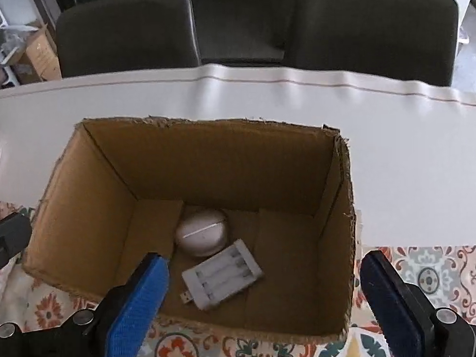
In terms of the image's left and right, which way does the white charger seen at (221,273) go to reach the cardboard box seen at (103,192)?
Left
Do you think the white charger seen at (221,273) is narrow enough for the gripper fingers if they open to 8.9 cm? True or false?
True
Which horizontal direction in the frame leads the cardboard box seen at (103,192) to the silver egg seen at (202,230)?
Right
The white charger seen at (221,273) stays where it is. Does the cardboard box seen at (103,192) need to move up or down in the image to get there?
Down
